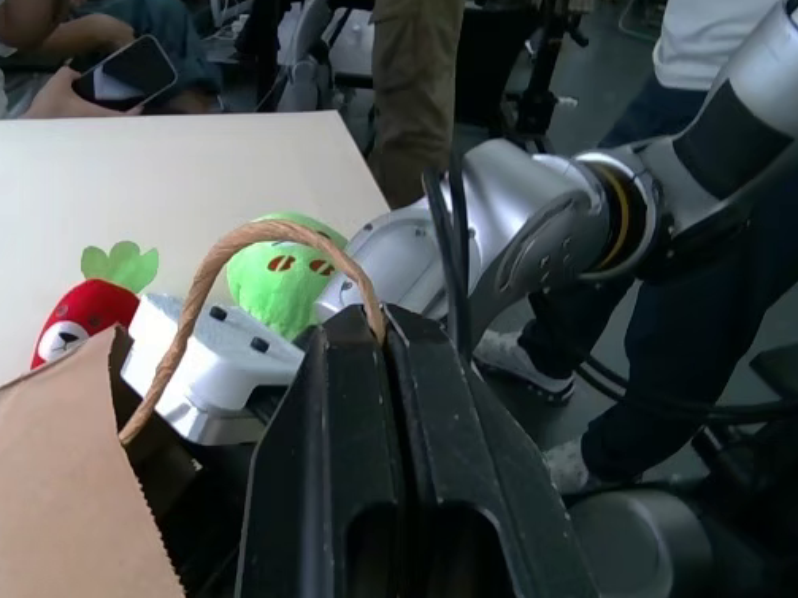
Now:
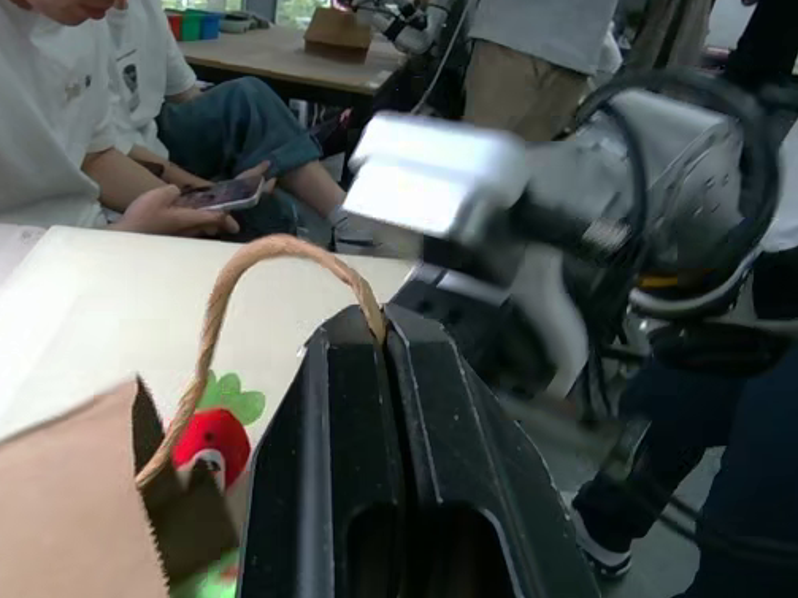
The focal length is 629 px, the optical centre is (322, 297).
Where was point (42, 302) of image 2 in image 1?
out of view
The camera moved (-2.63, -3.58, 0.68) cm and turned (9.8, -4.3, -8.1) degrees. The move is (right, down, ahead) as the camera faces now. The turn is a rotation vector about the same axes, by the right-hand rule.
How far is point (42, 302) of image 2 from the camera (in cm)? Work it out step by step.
In image 1: out of view, so can't triangulate
Estimated depth ≈ 50.0 cm
